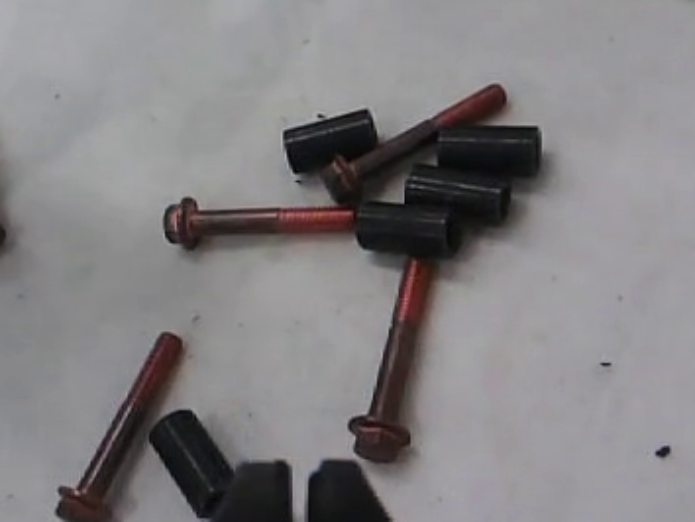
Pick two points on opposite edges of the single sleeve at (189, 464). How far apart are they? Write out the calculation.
Physical span ≈ 1.8 cm
Edge pixels: (171, 477), (216, 447)
Apparent span = √((216 − 171)² + (477 − 447)²) = 54 px
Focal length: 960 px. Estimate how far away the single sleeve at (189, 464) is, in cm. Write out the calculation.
Depth = focal length × physical span ÷ apparent span = 960 × 1.8 ÷ 54 = 32.0 cm
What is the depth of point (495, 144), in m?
0.33
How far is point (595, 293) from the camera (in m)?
0.31
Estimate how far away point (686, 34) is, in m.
0.35
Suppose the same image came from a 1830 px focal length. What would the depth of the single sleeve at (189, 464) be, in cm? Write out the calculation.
Depth = focal length × physical span ÷ apparent span = 1830 × 1.8 ÷ 54 = 61.0 cm
